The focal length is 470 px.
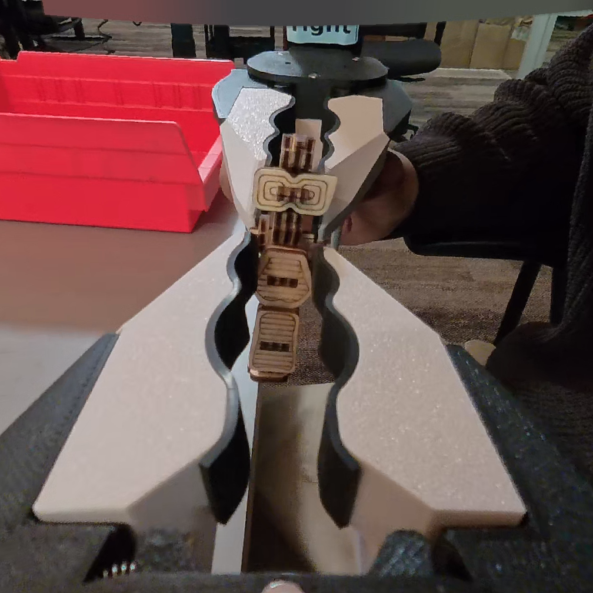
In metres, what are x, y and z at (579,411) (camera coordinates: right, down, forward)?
(0.145, 0.058, 0.246)

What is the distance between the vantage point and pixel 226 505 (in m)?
0.074

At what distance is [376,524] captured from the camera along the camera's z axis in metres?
0.071

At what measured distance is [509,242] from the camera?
373 millimetres

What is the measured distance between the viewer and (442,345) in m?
0.096

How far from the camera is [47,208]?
417 millimetres

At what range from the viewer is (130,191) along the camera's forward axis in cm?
39.6

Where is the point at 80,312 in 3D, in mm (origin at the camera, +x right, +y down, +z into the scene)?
(-154, 11, 336)

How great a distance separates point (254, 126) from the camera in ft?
0.615

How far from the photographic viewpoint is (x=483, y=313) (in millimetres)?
1505

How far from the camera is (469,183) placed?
334 millimetres
